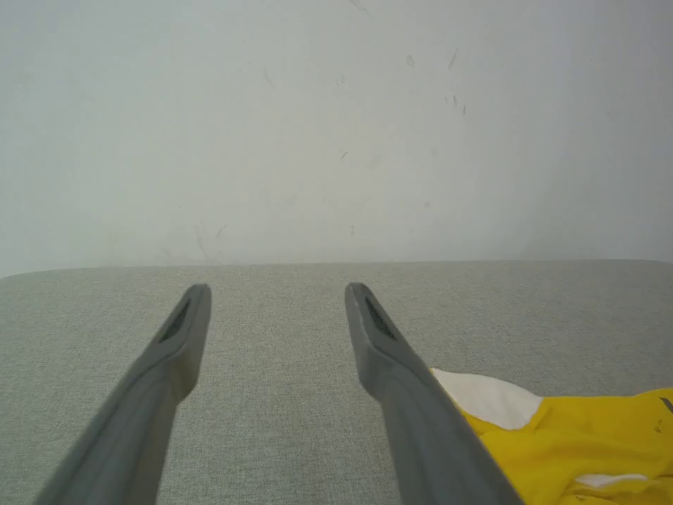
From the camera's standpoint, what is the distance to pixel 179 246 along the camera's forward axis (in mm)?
575

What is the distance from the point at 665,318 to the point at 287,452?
43.9 cm

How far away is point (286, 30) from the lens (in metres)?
0.456

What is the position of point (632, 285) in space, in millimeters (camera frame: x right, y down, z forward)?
(385, 42, 491)

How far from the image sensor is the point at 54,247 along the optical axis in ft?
1.743

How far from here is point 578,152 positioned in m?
0.629

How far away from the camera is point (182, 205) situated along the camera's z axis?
542 mm

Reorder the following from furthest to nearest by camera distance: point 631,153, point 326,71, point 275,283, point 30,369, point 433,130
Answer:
point 631,153, point 433,130, point 326,71, point 275,283, point 30,369

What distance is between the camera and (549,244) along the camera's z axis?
2.336ft

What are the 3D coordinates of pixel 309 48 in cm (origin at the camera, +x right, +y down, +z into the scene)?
(-3.7, -28.4, 47.2)

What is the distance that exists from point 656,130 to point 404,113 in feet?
1.501

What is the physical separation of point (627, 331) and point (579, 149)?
0.379m

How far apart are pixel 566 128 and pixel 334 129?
385mm

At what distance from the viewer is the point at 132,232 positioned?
0.547m

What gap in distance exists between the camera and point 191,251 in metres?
0.583

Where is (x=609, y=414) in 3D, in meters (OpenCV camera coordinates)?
(0.182, 0.109, 0.250)

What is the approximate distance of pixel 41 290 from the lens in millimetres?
368

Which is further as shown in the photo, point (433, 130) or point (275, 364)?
point (433, 130)

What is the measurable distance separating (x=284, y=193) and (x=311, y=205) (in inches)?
1.96

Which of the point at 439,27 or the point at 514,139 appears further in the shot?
the point at 514,139

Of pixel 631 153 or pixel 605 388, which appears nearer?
pixel 605 388

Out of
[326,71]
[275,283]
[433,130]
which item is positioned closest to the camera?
[275,283]

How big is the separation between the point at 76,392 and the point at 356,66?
1.655 ft
